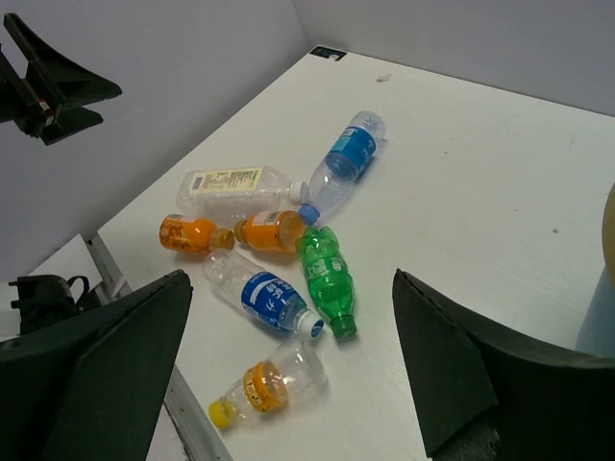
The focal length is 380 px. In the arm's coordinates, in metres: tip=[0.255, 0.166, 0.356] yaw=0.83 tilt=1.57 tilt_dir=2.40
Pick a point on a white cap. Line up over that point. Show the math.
White cap: pixel (310, 326)
Spot straight below the gripper: (404, 441)
Offset right in the picture ≈ -0.092 m
Offset up in the picture ≈ 0.129 m
Picture right, in the arm's axes = (cos(yaw), sin(yaw)) = (cos(0.83), sin(0.83)) = (0.675, 0.738)
Picture up, in the arm's axes = (-sin(yaw), cos(yaw)) = (-0.738, 0.675)
Move = offset right · picture right + offset up · picture up = -0.092 · (0.675, 0.738) + 0.129 · (-0.738, 0.675) = (-0.157, 0.019) m
Goal = tip + move = (0.255, 0.166) + (-0.157, 0.019) = (0.098, 0.185) m
Distance to move = √((-0.157)² + 0.019²) = 0.158 m
Lined up to begin with (within 0.02 m)? 0.158 ≥ 0.02, so no
